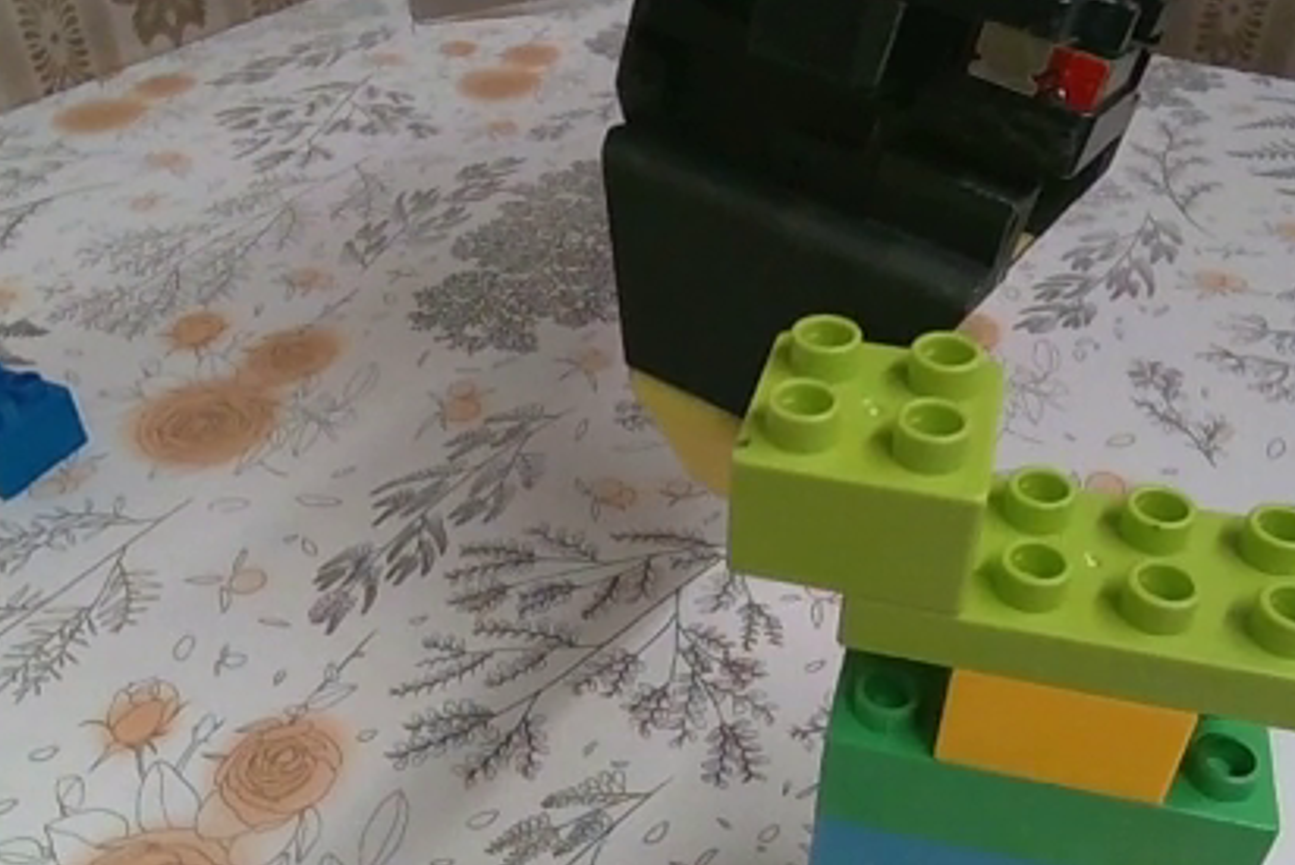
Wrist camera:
### If the arm was aimed at the lime-green studded brick at pixel (862, 454) but stopped at the lime-green lego brick at pixel (1142, 596), on which side of its target did it miss, right or left?
right

### Would the left-right distance between the lime-green studded brick at pixel (862, 454) and the lime-green lego brick at pixel (1142, 596) start shrinking if the lime-green studded brick at pixel (862, 454) rolled toward the right of the picture?
yes

### Trimming the image upward from its lower edge, which of the lime-green studded brick at pixel (862, 454) or the lime-green lego brick at pixel (1142, 596) is the last to be trimmed off?
the lime-green studded brick

